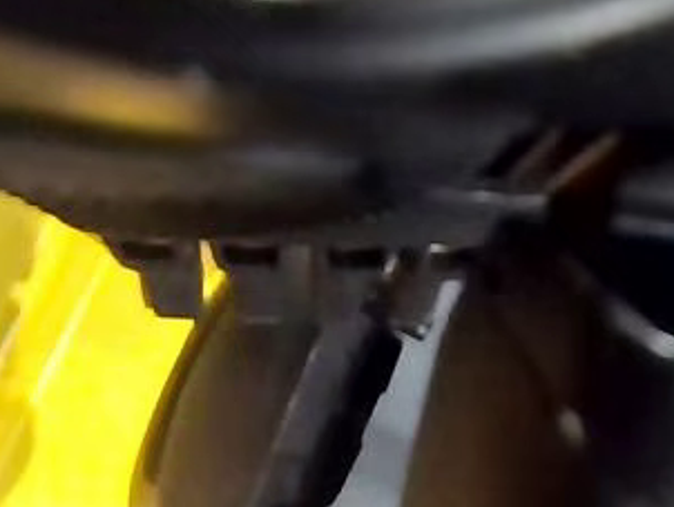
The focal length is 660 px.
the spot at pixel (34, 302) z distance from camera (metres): 0.135
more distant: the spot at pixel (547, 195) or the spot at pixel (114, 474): spot at pixel (114, 474)
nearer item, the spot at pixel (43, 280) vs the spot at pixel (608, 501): spot at pixel (608, 501)
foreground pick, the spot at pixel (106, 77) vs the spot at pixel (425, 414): spot at pixel (106, 77)
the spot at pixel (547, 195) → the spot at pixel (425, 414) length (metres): 0.025
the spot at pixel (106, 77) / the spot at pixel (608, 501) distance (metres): 0.046
